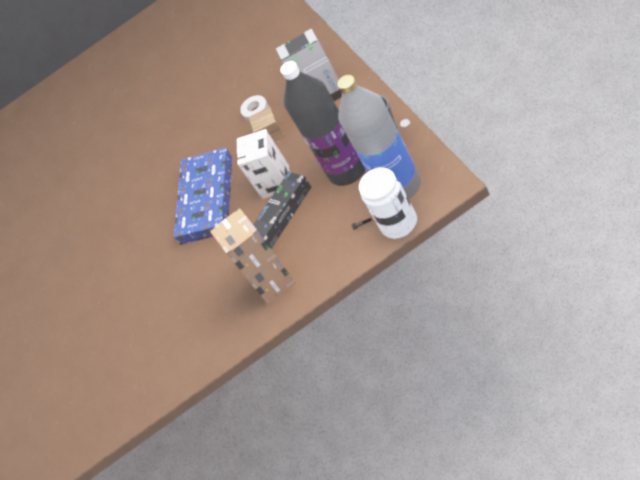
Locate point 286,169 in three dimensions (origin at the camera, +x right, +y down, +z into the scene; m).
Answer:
(-0.071, -0.150, 2.148)

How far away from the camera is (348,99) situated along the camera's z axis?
5.929 ft

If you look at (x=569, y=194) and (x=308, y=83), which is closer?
(x=308, y=83)

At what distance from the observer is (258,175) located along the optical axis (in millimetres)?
2088

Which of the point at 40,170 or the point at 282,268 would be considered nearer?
the point at 282,268

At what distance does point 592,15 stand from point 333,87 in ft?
5.05

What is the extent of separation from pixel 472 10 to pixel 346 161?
1.80m

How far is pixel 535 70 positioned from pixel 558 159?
15.56 inches

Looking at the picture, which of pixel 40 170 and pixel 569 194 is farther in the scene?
pixel 569 194

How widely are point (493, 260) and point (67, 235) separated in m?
1.29

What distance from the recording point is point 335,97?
2.23 metres

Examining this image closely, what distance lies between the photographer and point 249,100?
231.3 centimetres

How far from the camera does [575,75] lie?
10.744 feet

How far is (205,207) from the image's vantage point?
7.067 feet

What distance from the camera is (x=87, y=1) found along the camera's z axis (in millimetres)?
2620

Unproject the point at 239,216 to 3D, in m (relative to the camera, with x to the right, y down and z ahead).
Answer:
(-0.150, -0.044, 1.886)

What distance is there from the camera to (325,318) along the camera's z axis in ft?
10.19
